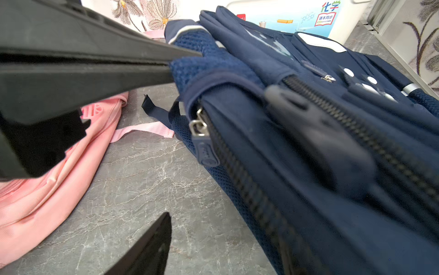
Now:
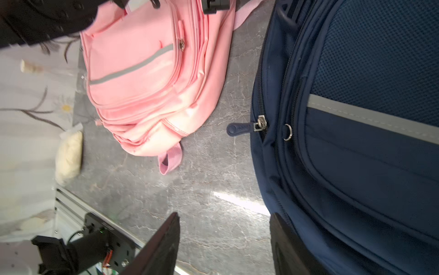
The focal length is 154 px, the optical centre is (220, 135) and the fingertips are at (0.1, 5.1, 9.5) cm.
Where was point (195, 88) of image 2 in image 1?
[33, 198]
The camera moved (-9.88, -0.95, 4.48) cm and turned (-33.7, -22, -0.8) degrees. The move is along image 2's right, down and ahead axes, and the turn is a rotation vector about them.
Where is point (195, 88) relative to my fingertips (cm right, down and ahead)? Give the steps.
In image 1: (33, 198)
Lens distortion: small
With the camera's turn undone = (33, 198) rotated by (33.7, 22, 0.8) degrees = (140, 97)
Shift in x = 140 - 195 = -55 px
Pixels from centre = 140 - 220 = -80 px
Depth = (focal length · move right - pixels from centre · move ahead) / shift = (154 · (-9.88) - (-80) · 4.48) / (-55) = (-1521.52 - (-358.4)) / (-55) = -1163.12 / (-55) = 21.1 cm
Right of the camera ≈ -3.5 cm
Down from the camera ≈ -5.9 cm
Offset = (right, down, depth) - fingertips = (-3.5, -5.9, 21.1) - (0.1, 5.1, 9.5) = (-3.6, -11.0, 11.6) cm
Between the fingers? no
